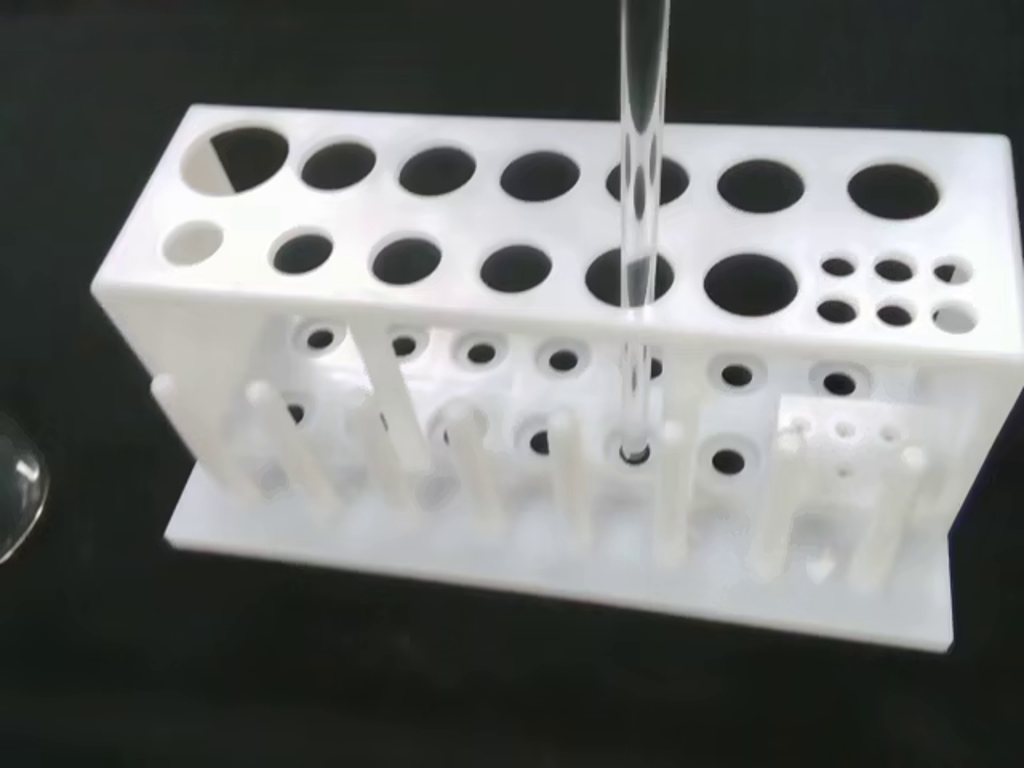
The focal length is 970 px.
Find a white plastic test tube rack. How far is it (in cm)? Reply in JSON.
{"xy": [364, 303], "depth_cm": 23.9}
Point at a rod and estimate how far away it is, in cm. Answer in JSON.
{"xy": [648, 119], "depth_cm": 18.8}
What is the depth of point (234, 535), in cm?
30.3
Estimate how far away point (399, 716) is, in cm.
26.9
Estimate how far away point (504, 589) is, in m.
0.287
